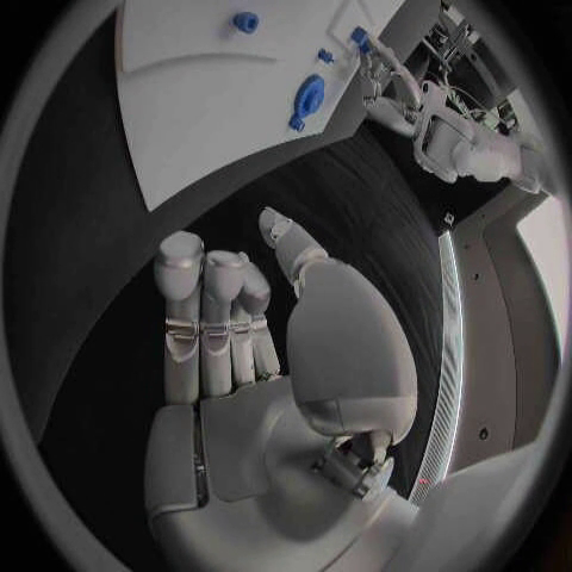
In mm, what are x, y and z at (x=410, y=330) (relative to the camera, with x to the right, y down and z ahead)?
(1056, 292, 1038)

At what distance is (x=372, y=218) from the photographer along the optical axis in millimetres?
1129

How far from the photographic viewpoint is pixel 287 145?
0.28m

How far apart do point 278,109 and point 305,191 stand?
2.700 feet

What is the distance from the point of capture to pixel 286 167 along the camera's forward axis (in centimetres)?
90.3

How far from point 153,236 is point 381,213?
1.56 meters

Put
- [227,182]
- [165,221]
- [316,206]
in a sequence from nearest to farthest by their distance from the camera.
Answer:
[165,221]
[227,182]
[316,206]

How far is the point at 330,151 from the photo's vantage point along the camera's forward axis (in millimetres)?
1144

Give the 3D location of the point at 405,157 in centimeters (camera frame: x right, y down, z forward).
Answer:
(187.6, -154.3, 168.3)

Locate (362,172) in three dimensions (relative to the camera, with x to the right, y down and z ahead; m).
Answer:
(0.780, -0.867, 1.267)

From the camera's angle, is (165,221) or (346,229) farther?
(346,229)

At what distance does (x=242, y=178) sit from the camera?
243mm

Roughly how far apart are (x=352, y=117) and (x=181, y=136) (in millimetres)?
545

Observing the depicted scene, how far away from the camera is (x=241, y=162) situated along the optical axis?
0.694 feet

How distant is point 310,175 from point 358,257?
53.9 centimetres

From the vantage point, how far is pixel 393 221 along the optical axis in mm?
1278

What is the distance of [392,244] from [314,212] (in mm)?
809

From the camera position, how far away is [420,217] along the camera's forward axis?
1.67m

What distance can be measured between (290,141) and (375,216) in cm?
120.7

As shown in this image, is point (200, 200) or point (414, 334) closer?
point (200, 200)

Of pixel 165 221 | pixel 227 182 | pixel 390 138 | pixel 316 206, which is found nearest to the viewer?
pixel 165 221

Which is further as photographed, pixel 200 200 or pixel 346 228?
pixel 346 228

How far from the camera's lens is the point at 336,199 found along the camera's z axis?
1.01 metres
